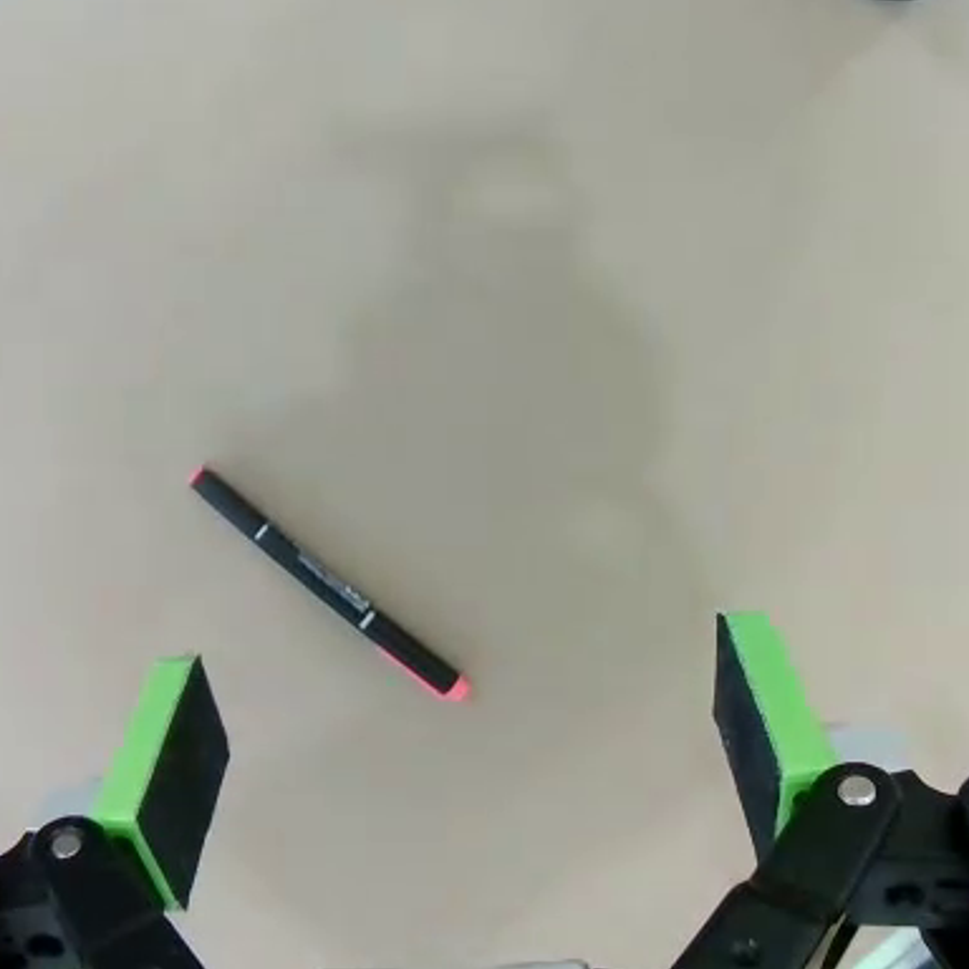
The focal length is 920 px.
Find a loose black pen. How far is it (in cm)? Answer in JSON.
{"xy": [326, 586], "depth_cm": 34.3}
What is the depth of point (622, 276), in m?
0.330
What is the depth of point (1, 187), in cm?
33.6
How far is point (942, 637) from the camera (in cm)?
34.4
